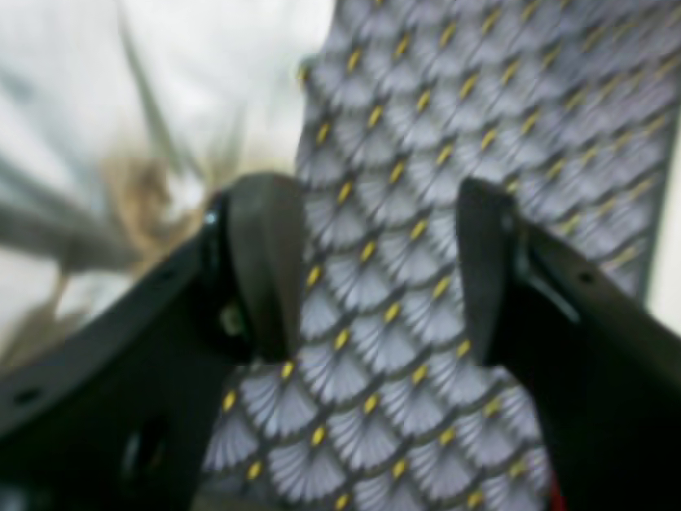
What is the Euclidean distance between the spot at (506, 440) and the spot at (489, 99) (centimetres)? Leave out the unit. 17.0
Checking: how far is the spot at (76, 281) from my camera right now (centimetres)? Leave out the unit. 18.1
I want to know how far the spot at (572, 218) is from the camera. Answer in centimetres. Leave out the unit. 22.7
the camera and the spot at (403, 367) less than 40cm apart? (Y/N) Y
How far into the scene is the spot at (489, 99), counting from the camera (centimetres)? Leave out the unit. 22.7
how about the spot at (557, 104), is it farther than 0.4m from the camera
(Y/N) N
